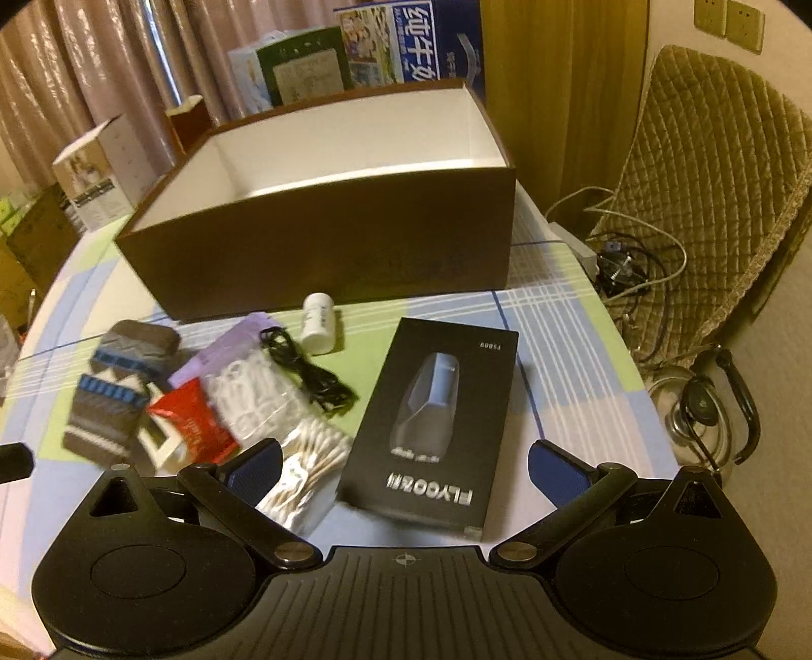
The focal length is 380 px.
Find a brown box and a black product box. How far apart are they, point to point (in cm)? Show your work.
Brown box: pixel (353, 195), depth ≈ 24.0 cm
Black product box: pixel (424, 455), depth ≈ 19.2 cm
Offset across the image ≈ 16.5 cm
Depth offset = 24.0 - 19.2 = 4.8 cm
Straight-line distance = √(offset across the image² + depth offset²) = √(16.5² + 4.8²) = 17.2 cm
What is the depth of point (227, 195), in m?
0.453
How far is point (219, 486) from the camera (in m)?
0.077
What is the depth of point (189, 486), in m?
0.075
